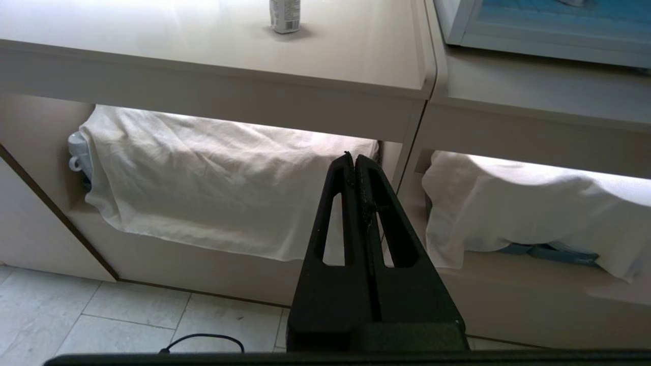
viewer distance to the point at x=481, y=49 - 21.4 in.
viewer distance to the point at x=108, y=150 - 32.1 in.
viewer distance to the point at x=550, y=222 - 29.9 in.
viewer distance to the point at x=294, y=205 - 31.5 in.
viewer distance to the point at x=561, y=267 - 33.4 in.
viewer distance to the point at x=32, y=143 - 29.2 in.
